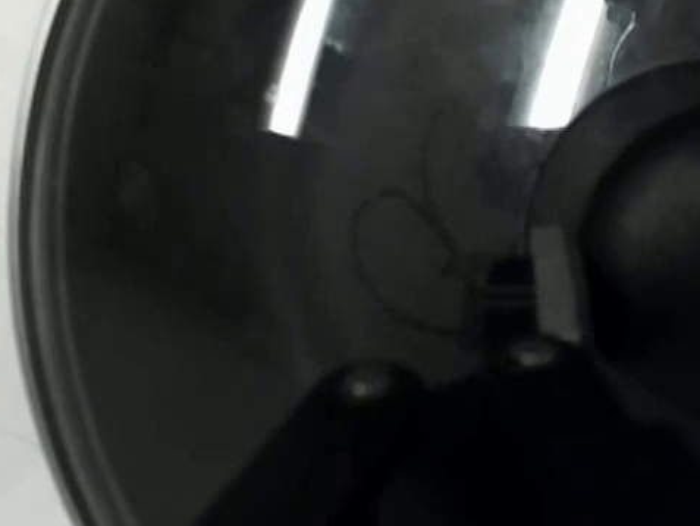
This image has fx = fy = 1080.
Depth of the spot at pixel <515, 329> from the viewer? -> 5.6 in
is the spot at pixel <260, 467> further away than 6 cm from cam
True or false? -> true
